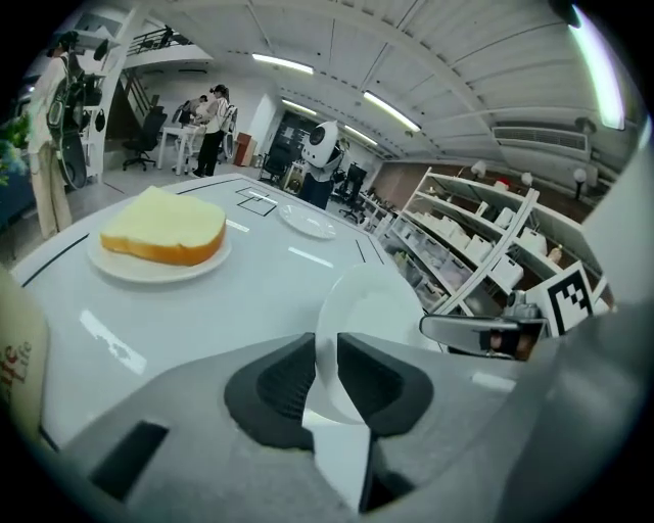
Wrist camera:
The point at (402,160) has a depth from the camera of 454 centimeters.
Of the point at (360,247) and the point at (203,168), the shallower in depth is the point at (360,247).
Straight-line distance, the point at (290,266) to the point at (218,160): 515 centimeters.
